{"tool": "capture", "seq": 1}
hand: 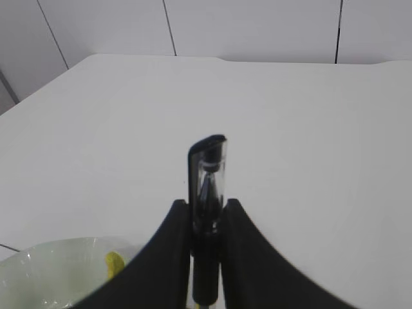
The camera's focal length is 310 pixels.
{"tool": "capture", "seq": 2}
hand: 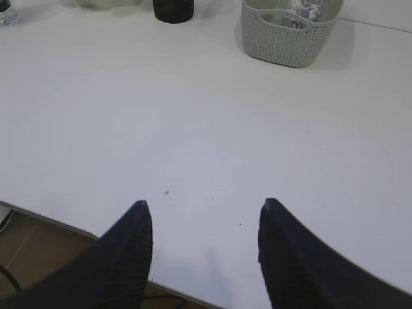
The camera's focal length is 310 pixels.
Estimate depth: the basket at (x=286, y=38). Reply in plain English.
49.5cm from the camera.
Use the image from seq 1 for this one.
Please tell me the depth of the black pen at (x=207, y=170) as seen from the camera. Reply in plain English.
Depth: 10.0cm.
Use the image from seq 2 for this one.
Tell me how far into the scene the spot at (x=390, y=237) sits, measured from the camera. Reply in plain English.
Depth: 35.4cm.
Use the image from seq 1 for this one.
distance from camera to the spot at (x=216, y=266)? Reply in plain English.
The camera is 11.3cm from the spot at (x=216, y=266).
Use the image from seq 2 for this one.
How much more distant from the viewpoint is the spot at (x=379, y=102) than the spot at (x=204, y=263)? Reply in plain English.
It's 16.3cm deeper.
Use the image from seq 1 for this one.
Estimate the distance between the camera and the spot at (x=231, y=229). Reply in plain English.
The depth is 9.2cm.
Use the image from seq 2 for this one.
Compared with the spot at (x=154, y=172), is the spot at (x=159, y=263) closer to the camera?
Yes
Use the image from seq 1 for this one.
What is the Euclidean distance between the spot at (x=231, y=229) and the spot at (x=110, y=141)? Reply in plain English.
It comes to 53.4cm.
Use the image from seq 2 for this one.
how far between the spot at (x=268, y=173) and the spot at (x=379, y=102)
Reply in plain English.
23.1cm
